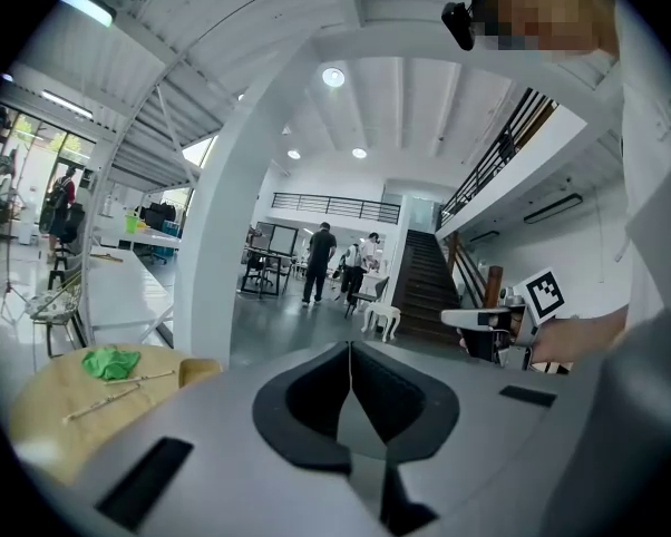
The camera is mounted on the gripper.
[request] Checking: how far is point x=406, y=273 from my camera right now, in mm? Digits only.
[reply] 2285
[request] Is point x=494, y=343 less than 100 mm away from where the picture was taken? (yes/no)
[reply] no
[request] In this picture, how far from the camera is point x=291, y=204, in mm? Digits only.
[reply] 7758
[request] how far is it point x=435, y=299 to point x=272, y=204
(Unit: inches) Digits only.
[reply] 321.2
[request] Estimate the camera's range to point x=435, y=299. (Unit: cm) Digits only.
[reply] 293.8
